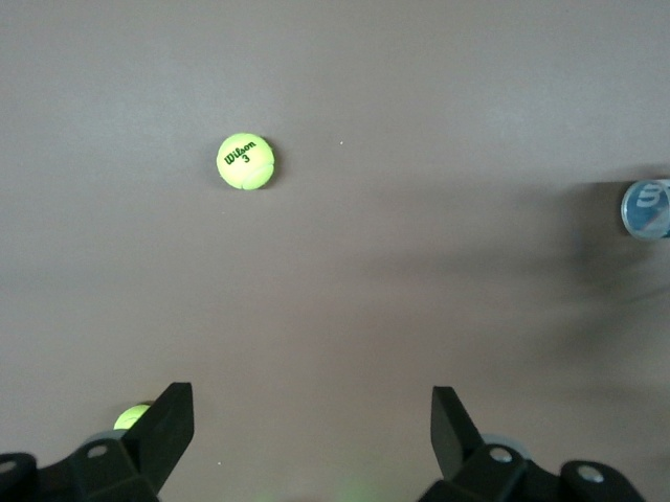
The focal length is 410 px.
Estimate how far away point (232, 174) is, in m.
0.48
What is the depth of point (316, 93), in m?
0.52
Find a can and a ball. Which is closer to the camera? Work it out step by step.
Can: at (645, 204), depth ≈ 53.4 cm
Ball: at (245, 159), depth ≈ 47.6 cm
Compare the depths: 47.6 < 53.4
Answer: ball
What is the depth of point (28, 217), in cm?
54.3
